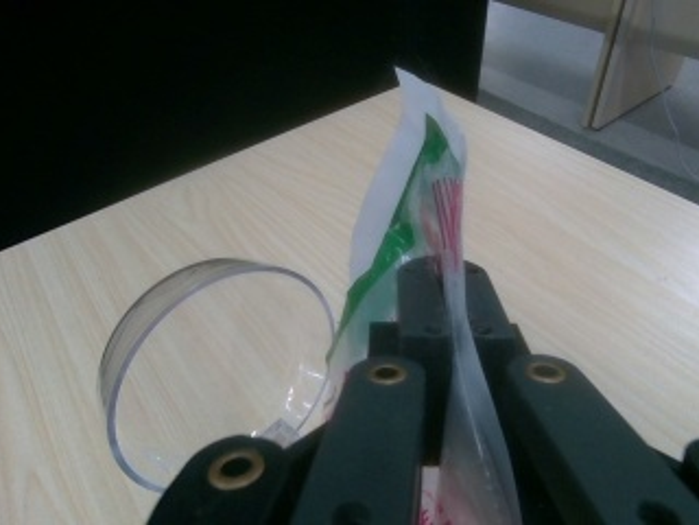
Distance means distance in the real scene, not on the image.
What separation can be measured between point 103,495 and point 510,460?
0.293m

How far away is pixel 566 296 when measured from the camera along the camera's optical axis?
1.135 ft

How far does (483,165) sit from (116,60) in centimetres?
49.5

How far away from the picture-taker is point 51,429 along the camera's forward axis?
0.320m

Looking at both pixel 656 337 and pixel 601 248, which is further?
pixel 601 248

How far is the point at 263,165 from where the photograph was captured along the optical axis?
0.512m

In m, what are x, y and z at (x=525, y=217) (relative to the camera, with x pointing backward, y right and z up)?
(-0.411, 0.157, 0.040)

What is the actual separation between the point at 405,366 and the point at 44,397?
1.143 ft

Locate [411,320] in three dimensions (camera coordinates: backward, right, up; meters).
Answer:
(-0.085, 0.011, -0.010)

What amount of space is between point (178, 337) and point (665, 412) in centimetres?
33.2

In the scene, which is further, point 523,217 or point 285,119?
point 285,119

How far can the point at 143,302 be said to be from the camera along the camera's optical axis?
5.57 inches

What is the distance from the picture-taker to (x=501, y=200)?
432mm

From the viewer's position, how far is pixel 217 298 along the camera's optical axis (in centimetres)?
38.3

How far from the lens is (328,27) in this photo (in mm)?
814

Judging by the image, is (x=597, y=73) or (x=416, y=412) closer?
(x=416, y=412)

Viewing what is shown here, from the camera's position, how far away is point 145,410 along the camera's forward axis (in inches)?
12.63
